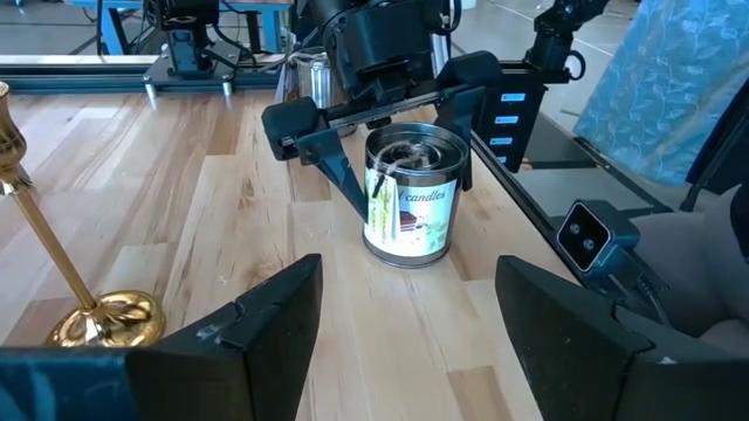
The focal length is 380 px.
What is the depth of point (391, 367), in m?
0.24
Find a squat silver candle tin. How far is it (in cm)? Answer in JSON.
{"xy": [409, 200], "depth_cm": 26.9}
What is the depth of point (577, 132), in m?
2.50
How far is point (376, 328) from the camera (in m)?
0.26
